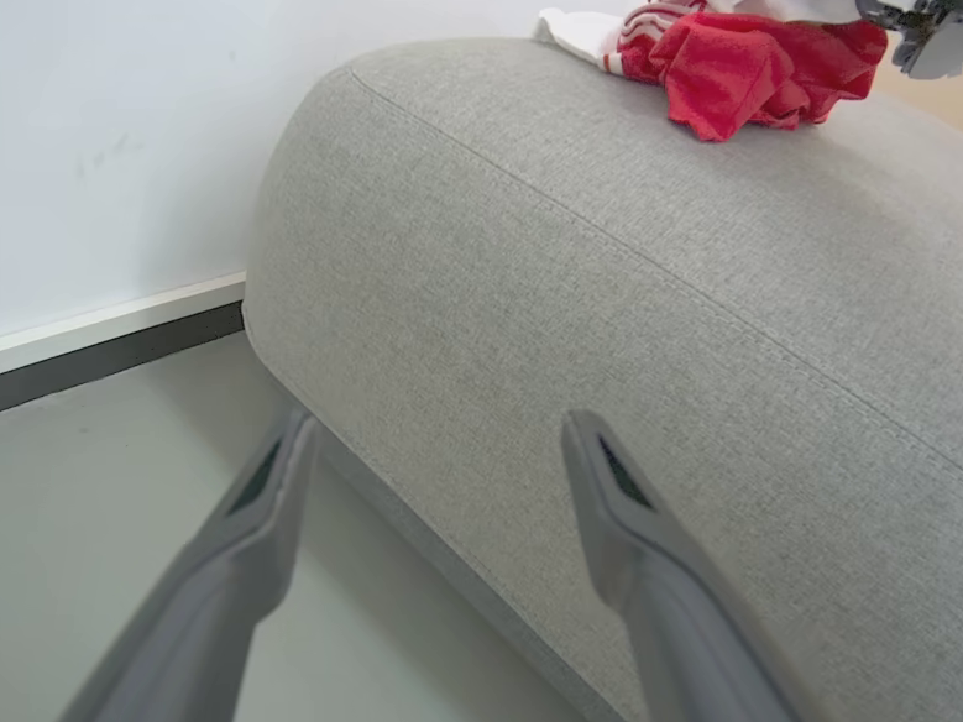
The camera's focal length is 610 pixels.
### How wide is the red garment from the gripper's point of view, in m? No need to be exact.
About 0.06 m

### How long is the red garment from one end to the other, in m? No need to be exact.
About 0.15 m

